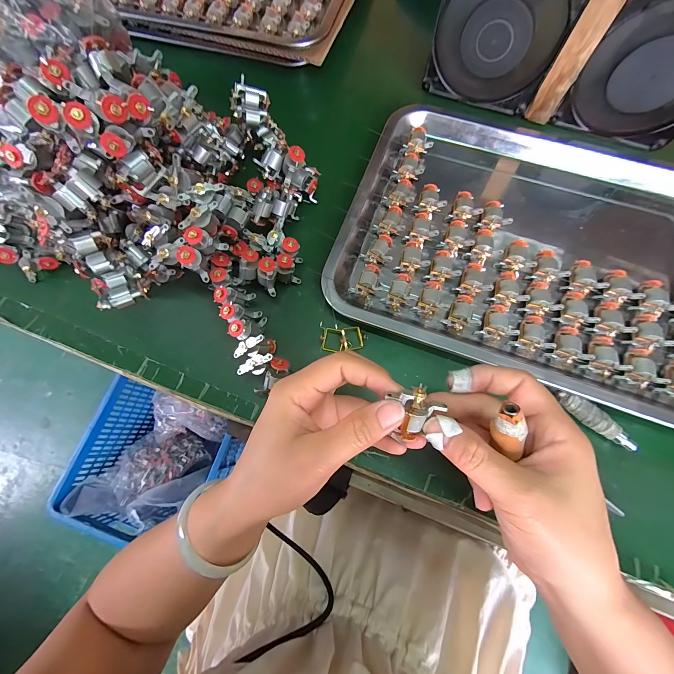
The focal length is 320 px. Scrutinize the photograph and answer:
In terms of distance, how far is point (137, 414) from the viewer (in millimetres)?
921

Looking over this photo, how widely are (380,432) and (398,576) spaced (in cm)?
28.8

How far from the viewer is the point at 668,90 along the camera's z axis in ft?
1.004

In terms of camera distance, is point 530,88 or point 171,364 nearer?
point 171,364

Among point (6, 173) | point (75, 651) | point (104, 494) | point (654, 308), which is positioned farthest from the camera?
point (104, 494)

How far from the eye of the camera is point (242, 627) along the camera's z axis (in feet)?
1.070

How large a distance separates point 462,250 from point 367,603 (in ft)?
1.199

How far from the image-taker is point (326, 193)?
34.4cm

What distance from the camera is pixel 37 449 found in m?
1.018

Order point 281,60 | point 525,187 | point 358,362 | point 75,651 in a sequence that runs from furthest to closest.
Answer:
1. point 525,187
2. point 281,60
3. point 75,651
4. point 358,362

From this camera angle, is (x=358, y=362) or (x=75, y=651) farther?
(x=75, y=651)

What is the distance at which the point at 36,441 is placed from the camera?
1.027 meters

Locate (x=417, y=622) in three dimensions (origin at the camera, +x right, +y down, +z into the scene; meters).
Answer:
(0.080, 0.285, 0.319)

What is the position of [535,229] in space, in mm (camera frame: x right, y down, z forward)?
(314, -171, 507)

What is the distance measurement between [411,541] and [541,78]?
21.46 inches

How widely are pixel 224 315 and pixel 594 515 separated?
0.873 feet

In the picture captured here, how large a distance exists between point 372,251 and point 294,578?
0.358 m

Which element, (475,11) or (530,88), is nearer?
(475,11)

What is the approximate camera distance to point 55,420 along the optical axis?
105.7cm

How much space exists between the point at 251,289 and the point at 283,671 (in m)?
0.276

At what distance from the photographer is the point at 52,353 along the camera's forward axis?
109.6 centimetres

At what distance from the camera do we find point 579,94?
13.25 inches

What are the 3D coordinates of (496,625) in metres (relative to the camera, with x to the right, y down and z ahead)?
(0.183, 0.331, 0.368)
